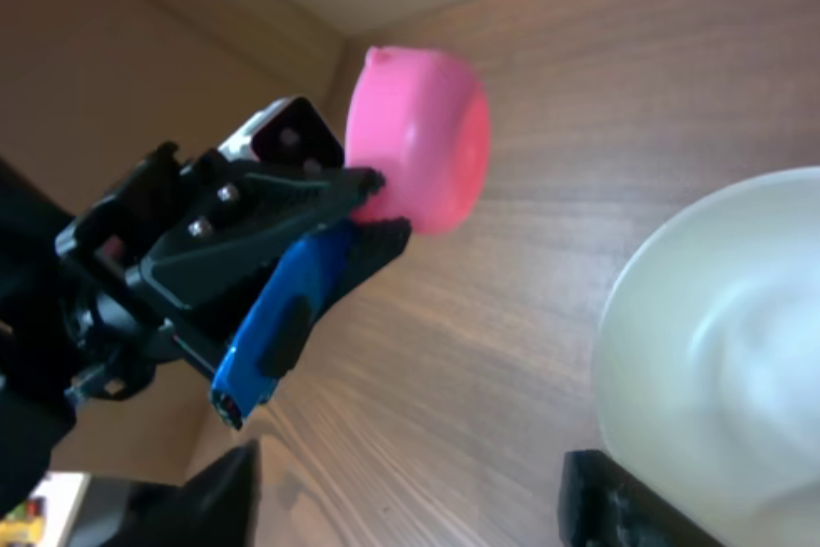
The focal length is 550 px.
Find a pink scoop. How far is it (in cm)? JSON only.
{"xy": [419, 106], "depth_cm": 18.0}
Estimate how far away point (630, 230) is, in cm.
40.2
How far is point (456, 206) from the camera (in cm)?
19.9
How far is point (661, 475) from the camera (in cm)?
25.7
